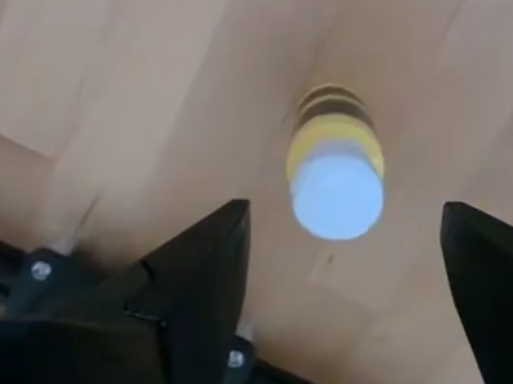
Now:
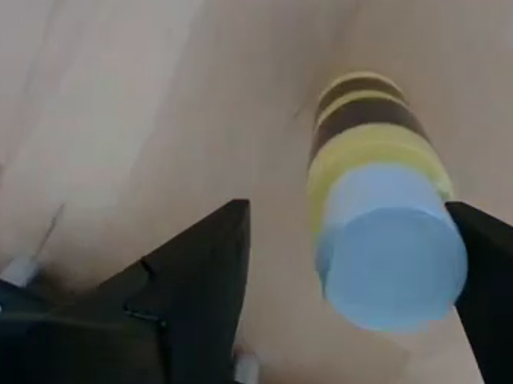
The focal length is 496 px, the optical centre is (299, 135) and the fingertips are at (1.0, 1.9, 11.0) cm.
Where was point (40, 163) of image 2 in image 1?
[83, 157]
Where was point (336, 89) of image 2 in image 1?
[312, 94]
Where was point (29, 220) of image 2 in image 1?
[73, 201]
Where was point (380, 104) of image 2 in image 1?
[343, 105]
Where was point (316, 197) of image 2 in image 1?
[290, 178]
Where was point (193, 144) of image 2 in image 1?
[203, 140]
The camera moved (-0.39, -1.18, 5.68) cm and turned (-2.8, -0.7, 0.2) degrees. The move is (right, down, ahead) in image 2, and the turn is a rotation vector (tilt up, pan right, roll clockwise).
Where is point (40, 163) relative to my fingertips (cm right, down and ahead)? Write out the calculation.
In image 1: (83, 157)
Lens distortion: small
With the camera's turn undone = (83, 157) rotated by (2.8, 0.7, -0.2) degrees = (90, 133)
Parallax in x = 90 - 40 = 50 px
Pixels from centre = 90 - 299 = -209 px
Depth = (focal length * move right - pixels from centre * move ahead) / parallax = (496 * (-0.39) - (-209) * 5.68) / 50 = (-193.44 - (-1187.12)) / 50 = 993.68 / 50 = 19.9 cm
Right of the camera = (x - centre x) * depth / focal length = (40 - 299) * 19.9 / 496 = -10.4 cm
Down from the camera = (y - centre y) * depth / focal length = (163 - 135) * 19.9 / 496 = 1.1 cm
From the fingertips = (right, down, depth) - fingertips = (-10.4, 1.1, 19.9) - (1.0, 1.9, 11.0) = (-11.4, -0.8, 8.9) cm
Between the fingers? no
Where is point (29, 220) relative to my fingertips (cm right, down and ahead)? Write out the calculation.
In image 1: (73, 201)
Lens distortion: small
With the camera's turn undone = (73, 201) rotated by (2.8, 0.7, -0.2) degrees = (82, 177)
Parallax in x = 82 - 29 = 53 px
Pixels from centre = 82 - 299 = -217 px
Depth = (focal length * move right - pixels from centre * move ahead) / parallax = (496 * (-0.39) - (-217) * 5.68) / 53 = (-193.44 - (-1232.56)) / 53 = 1039.12 / 53 = 19.6 cm
Right of the camera = (x - centre x) * depth / focal length = (29 - 299) * 19.6 / 496 = -10.7 cm
Down from the camera = (y - centre y) * depth / focal length = (220 - 135) * 19.6 / 496 = 3.4 cm
From the fingertips = (right, down, depth) - fingertips = (-10.7, 3.4, 19.6) - (1.0, 1.9, 11.0) = (-11.7, 1.5, 8.6) cm
Between the fingers? no
